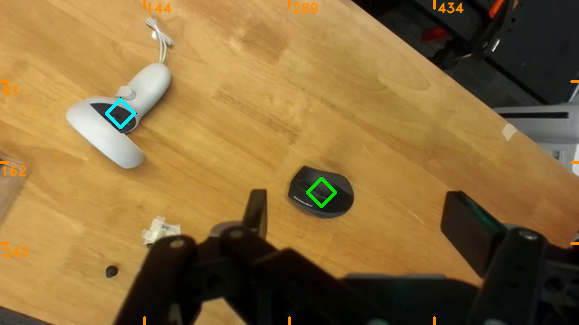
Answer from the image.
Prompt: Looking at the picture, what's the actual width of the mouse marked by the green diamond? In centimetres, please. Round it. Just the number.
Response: 7

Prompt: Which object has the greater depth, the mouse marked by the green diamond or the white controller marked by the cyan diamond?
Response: mouse

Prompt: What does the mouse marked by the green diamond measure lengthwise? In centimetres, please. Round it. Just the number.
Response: 10

